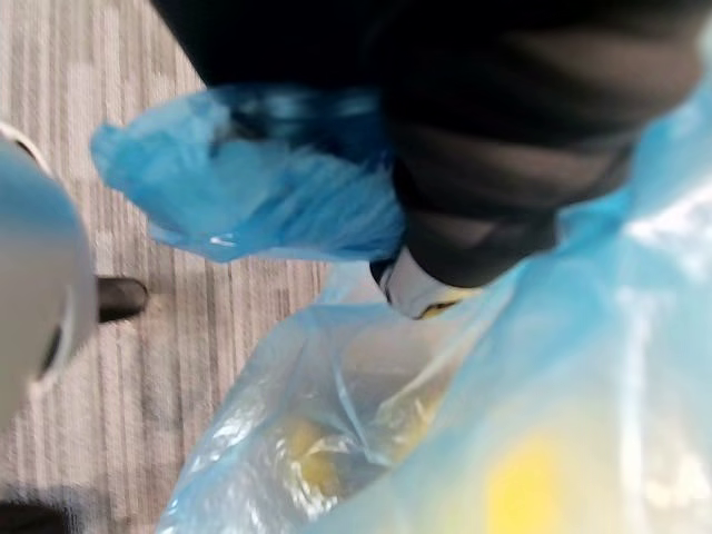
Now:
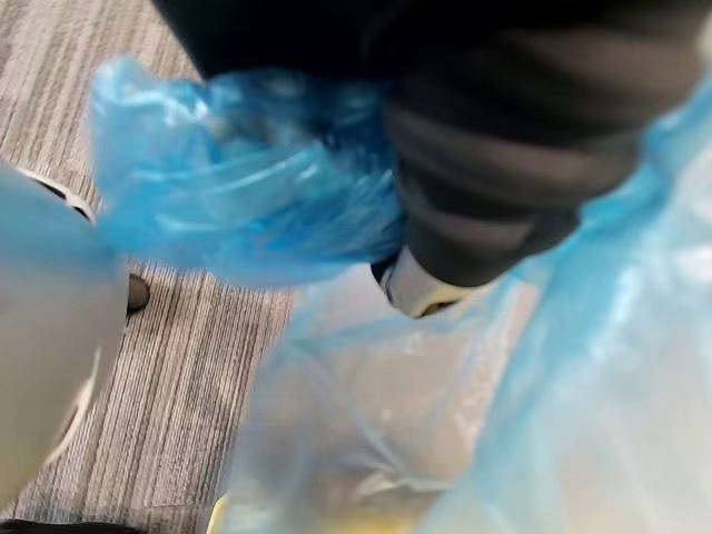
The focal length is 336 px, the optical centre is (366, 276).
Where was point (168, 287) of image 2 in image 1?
[201, 268]
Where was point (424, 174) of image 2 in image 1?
on the gripper
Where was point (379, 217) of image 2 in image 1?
moved
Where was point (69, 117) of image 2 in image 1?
[53, 119]
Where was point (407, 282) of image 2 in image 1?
on the gripper
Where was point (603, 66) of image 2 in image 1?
on the gripper
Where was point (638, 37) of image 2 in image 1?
on the gripper
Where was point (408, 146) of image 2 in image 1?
on the gripper
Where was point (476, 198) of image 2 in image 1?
on the gripper
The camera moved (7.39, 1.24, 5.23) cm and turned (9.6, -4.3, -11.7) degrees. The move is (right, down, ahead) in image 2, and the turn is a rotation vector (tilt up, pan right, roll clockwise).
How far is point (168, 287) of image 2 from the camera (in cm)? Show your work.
In image 1: (201, 268)
Lens distortion: small
Without the rotation = (201, 268) rotated by (-9.6, 4.3, 11.7) degrees = (230, 294)
Disparity in x = 230 - 168 = 62 px
Pixels from centre = 230 - 366 = -136 px
Depth = (focal length * move right - pixels from centre * move ahead) / disparity = (336 * 7.39 - (-136) * 5.23) / 62 = (2483.04 - (-711.28)) / 62 = 3194.32 / 62 = 51.5 cm
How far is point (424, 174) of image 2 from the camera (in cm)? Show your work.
In image 1: it moves with the camera, so can't triangulate
Estimated depth ≈ 6.4 cm
